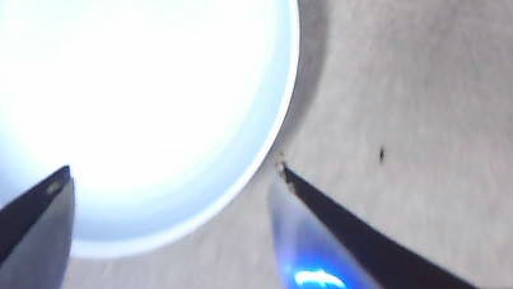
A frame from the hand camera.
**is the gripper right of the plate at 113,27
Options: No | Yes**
Yes

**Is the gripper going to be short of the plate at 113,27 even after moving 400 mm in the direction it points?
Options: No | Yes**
No

